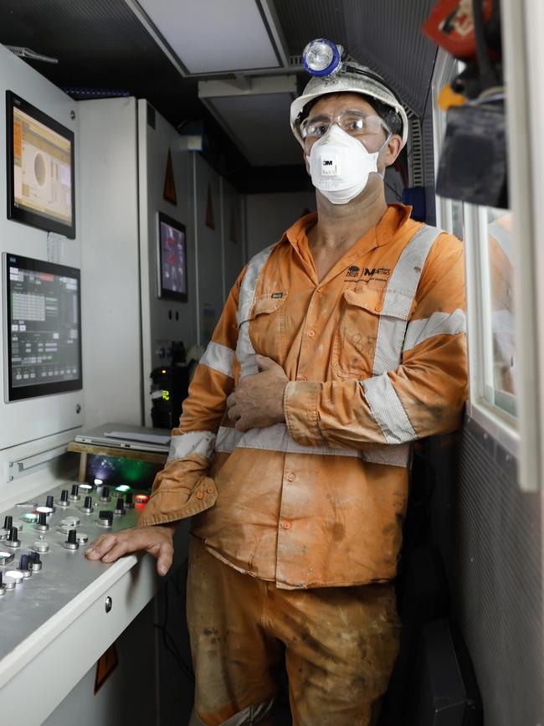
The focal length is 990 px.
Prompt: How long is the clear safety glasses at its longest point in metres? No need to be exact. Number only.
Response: 0.2

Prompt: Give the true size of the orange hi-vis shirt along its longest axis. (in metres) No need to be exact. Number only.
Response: 0.8

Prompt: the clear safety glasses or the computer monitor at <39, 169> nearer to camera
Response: clear safety glasses

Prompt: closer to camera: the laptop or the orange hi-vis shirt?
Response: orange hi-vis shirt

